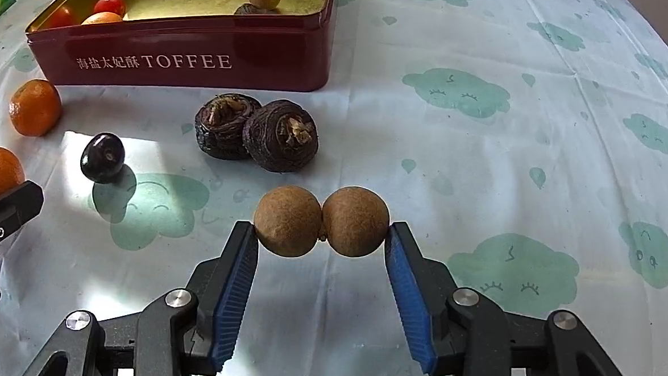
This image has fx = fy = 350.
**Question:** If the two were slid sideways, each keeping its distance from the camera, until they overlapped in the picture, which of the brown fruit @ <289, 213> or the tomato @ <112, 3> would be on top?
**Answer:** The brown fruit

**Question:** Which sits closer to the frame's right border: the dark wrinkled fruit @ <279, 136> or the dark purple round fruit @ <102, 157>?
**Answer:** The dark wrinkled fruit

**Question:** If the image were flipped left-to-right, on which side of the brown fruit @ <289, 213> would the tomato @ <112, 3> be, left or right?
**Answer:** Right

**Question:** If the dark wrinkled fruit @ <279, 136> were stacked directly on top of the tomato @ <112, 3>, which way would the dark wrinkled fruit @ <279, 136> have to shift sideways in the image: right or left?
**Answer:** Left

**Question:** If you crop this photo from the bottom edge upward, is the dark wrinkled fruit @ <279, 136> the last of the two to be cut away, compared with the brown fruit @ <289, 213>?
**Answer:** Yes

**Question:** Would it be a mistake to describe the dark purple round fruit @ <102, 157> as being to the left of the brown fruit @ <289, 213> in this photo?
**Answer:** No

